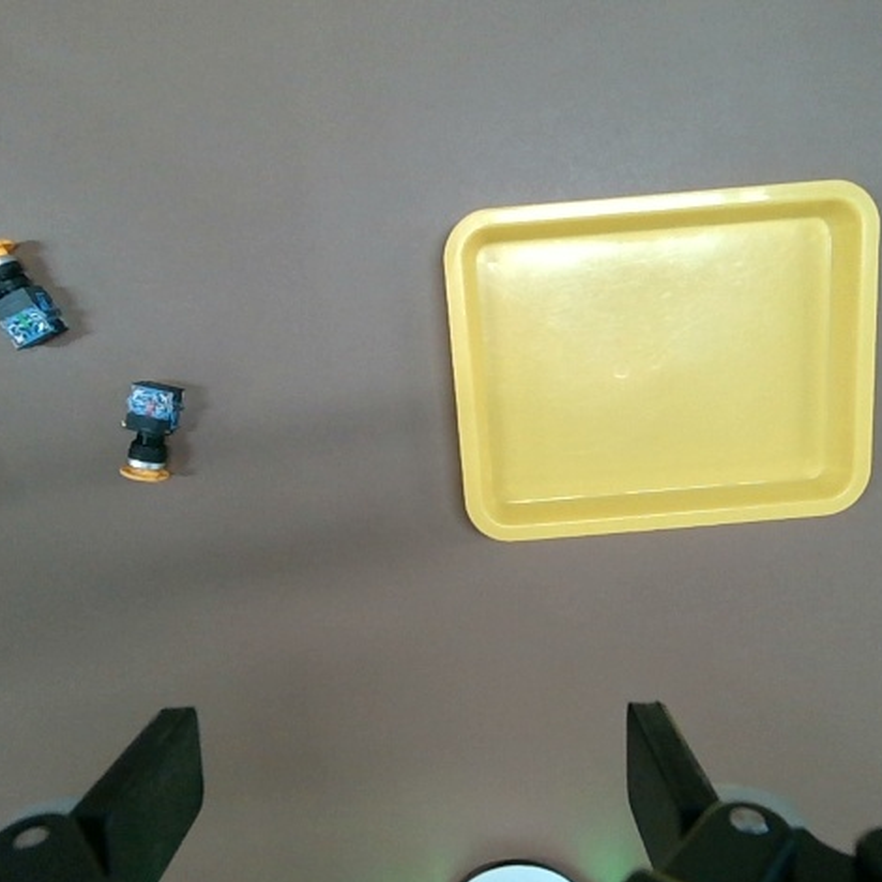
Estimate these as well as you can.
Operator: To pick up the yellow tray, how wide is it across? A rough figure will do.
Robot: 33 centimetres
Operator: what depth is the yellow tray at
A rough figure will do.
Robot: 59 centimetres
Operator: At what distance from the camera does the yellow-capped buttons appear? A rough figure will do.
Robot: 55 centimetres
